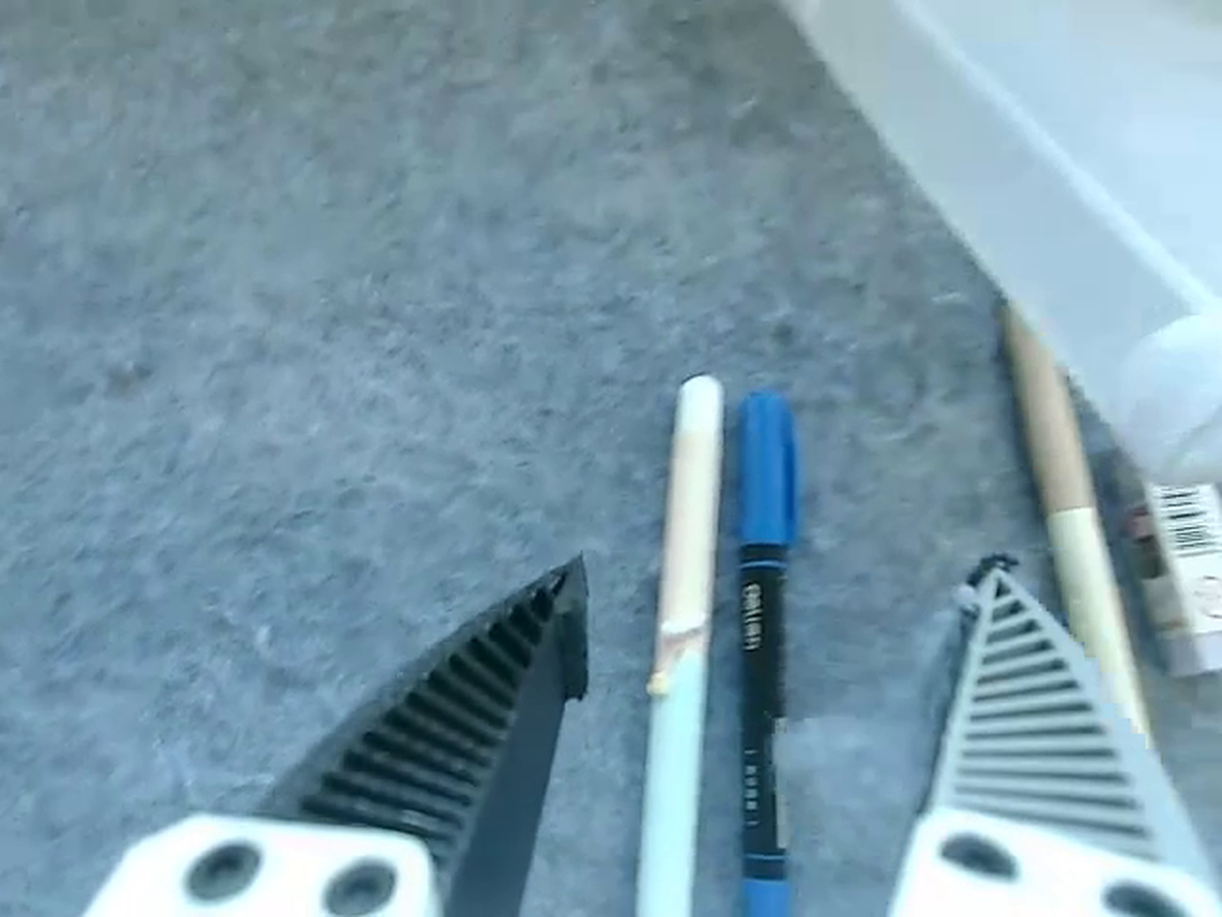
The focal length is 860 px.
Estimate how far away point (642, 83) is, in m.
0.28
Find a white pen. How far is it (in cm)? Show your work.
Position in the image: (690, 553)
Edges: (658, 645), (708, 648)
Apparent size = √((708 - 658)² + (648 - 645)²) = 50 px
Real size ≈ 1.2 cm
Depth = focal length · real size / apparent size = 860 · 1.2 / 50 = 20.6 cm
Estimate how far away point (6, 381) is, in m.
0.23
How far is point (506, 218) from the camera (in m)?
0.26
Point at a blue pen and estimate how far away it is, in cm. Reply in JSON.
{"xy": [770, 449], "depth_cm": 22.1}
